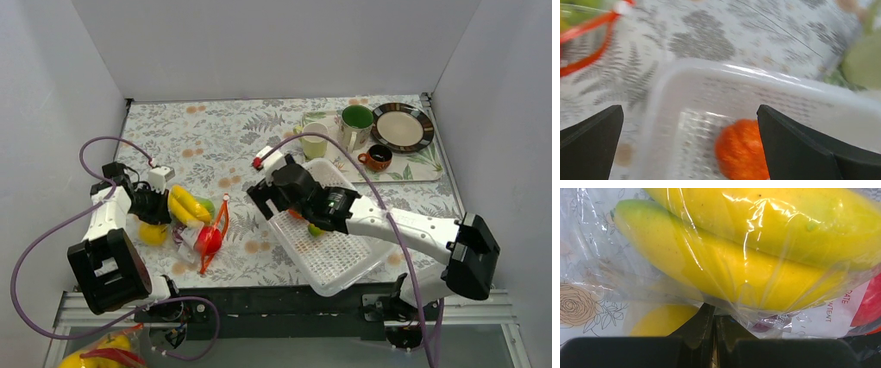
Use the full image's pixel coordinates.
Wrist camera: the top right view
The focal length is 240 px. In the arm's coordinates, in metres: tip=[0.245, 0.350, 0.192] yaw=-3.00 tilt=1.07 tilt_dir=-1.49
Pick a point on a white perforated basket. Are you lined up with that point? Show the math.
White perforated basket: pixel (679, 78)
Spot straight below the gripper: (674, 120)
Offset right in the image ≈ 0.000 m
Offset up in the image ≈ 0.039 m
Image right, in the arm's axes = (cos(yaw), sin(yaw)) = (cos(-3.00), sin(-3.00)) = (-0.990, -0.141)
Image up, in the arm's axes = (-sin(yaw), cos(yaw)) = (0.141, -0.990)
Move = offset right × image right + offset up × image up = 0.000 × (-0.990, -0.141) + 0.039 × (0.141, -0.990) = (0.005, -0.039) m
Goal = tip + move = (0.245, 0.350) + (0.005, -0.039) = (0.250, 0.311) m
Distance to move = √(0.005² + (-0.039)²) = 0.039 m
Lined up (within 0.02 m)? 0.039 ≥ 0.02, so no
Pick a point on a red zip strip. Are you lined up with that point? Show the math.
Red zip strip: pixel (568, 37)
Spot straight below the gripper: (674, 120)
Offset right in the image ≈ -0.124 m
Offset up in the image ≈ 0.088 m
Image right, in the arm's axes = (cos(yaw), sin(yaw)) = (cos(-3.00), sin(-3.00)) = (-0.990, -0.141)
Image up, in the arm's axes = (-sin(yaw), cos(yaw)) = (0.141, -0.990)
Move = offset right × image right + offset up × image up = -0.124 × (-0.990, -0.141) + 0.088 × (0.141, -0.990) = (0.135, -0.070) m
Goal = tip + move = (0.245, 0.350) + (0.135, -0.070) = (0.380, 0.280) m
Distance to move = √(0.135² + (-0.070)²) = 0.152 m
Lined up (within 0.02 m)? 0.152 ≥ 0.02, so no
